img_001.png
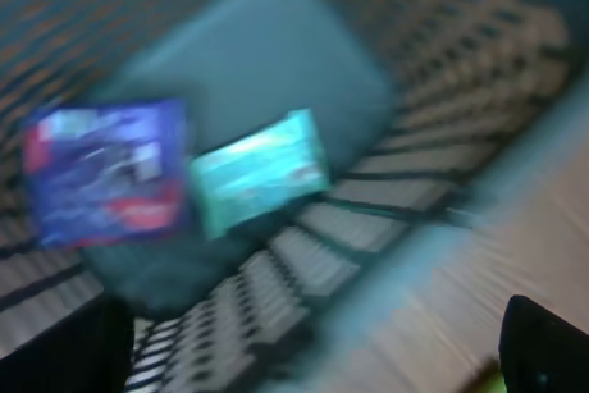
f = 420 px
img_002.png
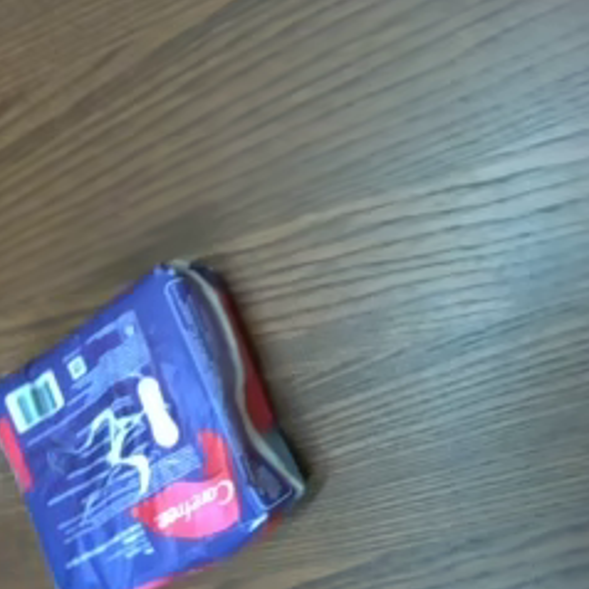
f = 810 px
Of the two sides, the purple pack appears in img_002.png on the left.
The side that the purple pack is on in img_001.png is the left.
